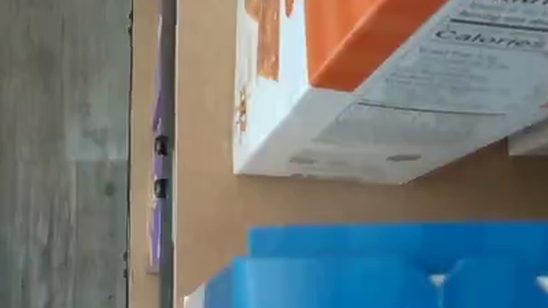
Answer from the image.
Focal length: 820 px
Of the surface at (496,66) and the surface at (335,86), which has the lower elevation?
the surface at (335,86)
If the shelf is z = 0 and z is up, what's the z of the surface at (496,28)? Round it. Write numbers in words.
eighteen centimetres
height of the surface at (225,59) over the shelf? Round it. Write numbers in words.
zero centimetres
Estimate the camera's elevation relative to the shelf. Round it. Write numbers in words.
thirty-three centimetres
